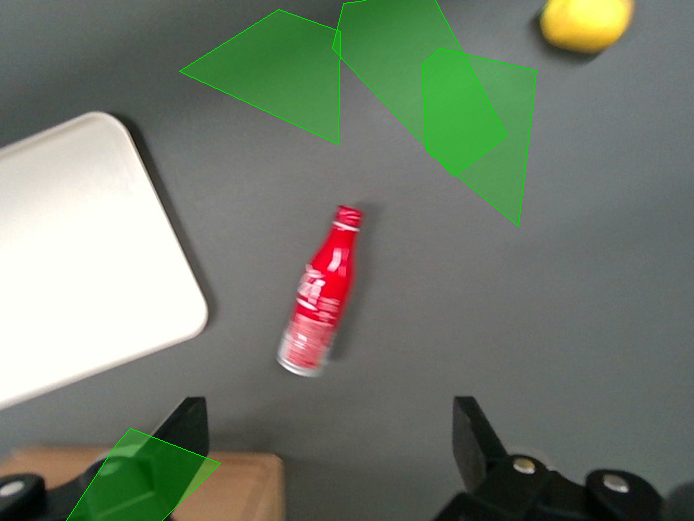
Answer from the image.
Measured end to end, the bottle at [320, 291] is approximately 0.19 m.
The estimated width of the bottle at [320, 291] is 0.05 m.
